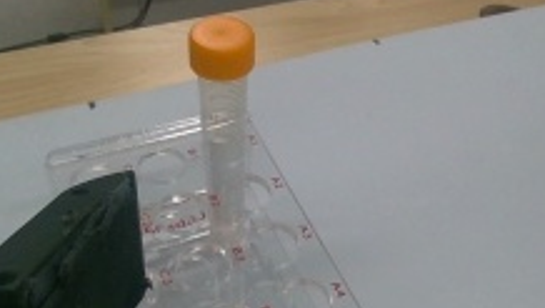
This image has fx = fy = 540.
(1) I want to know how far point column 346, row 239 is from the camera. [centimeters]
Solution: 26.8 centimeters.
(2) How far is point column 521, row 96 from me, looking through this camera (centimeters)?
Solution: 35.6 centimeters.
(3) Depth of point column 348, row 241 from the viewer (centimeters)?
Solution: 26.7 centimeters.
(4) Is point column 461, row 128 in front of point column 441, row 6, as seen from the camera?
Solution: Yes.
(5) Tell me the distance from the camera to point column 368, row 101. [centimeters]
Solution: 34.7 centimeters.
